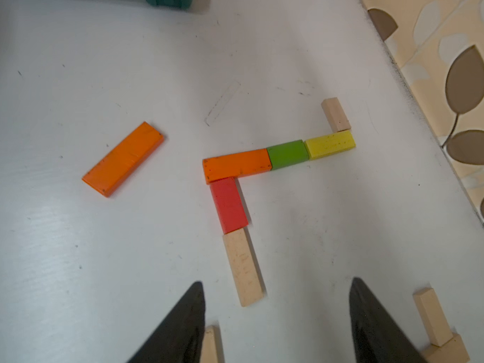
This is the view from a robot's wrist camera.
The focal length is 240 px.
<question>Is the lower-centre pale plank at (242, 268) right of the gripper or left of it?
A: left
B: right</question>
<answer>A: left</answer>
<question>Forward distance along the tool axis, fingertips to the lower-centre pale plank at (242, 268)?
A: 8.9 in
B: 1.7 in
C: 3.0 in
D: 5.1 in</question>
<answer>D: 5.1 in</answer>
